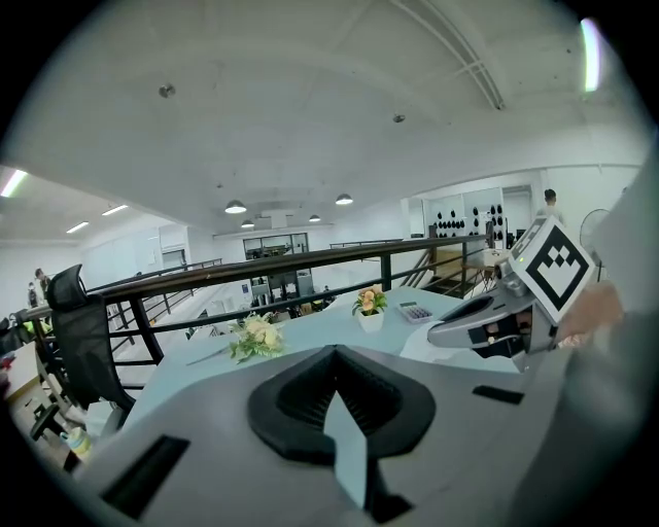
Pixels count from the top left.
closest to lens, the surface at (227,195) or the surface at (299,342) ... The surface at (299,342).
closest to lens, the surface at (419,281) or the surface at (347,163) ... The surface at (419,281).
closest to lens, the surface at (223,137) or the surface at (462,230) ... The surface at (223,137).
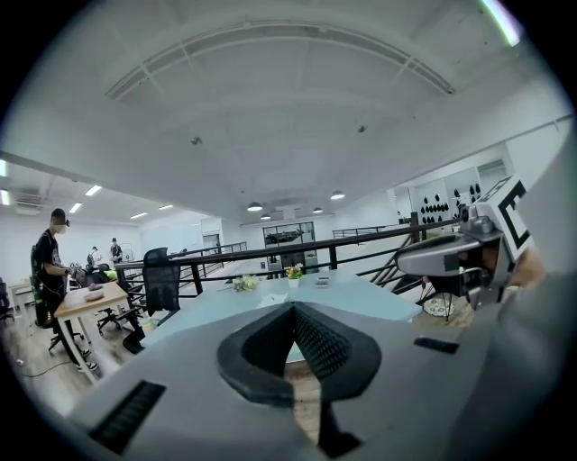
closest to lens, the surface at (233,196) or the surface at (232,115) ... The surface at (232,115).
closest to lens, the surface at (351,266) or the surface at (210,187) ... The surface at (351,266).
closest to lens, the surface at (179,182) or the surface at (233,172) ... The surface at (179,182).
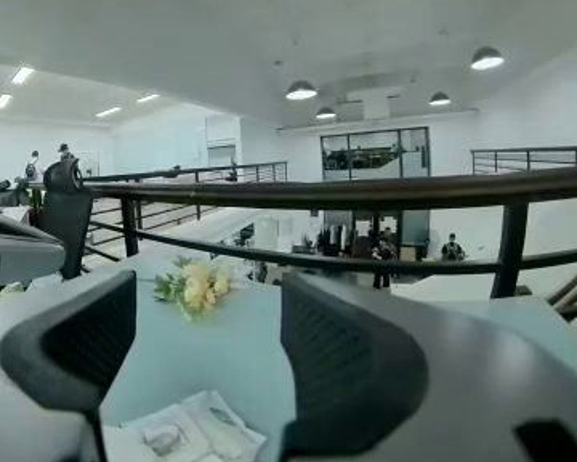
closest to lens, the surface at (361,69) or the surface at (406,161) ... The surface at (361,69).
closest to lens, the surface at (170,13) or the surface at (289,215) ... The surface at (170,13).
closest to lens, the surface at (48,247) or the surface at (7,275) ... The surface at (7,275).
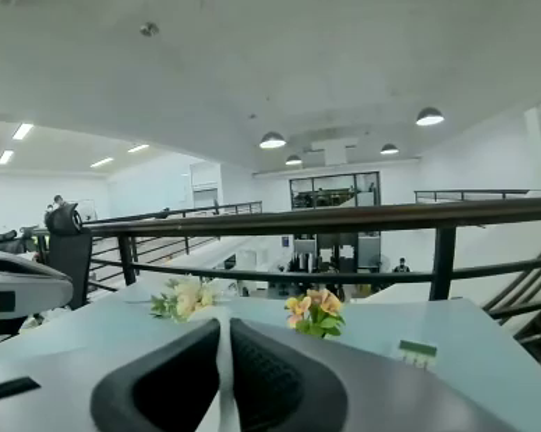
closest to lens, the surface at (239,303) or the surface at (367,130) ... The surface at (239,303).
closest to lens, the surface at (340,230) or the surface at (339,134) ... The surface at (340,230).
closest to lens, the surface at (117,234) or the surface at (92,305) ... The surface at (92,305).
